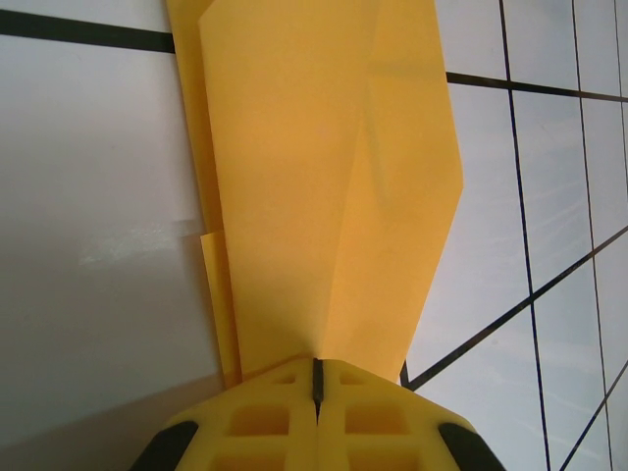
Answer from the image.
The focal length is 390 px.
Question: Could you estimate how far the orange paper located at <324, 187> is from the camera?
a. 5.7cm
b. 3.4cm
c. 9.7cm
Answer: c

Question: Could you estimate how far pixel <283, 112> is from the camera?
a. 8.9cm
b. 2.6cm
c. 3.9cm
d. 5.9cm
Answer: a

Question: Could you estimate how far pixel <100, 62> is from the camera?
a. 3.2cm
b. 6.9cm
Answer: b

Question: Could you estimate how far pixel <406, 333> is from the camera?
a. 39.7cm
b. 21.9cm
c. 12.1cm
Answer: c

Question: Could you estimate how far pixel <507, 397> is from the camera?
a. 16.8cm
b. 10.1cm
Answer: a

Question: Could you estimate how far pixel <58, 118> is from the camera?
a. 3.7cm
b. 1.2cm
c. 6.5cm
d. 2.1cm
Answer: c

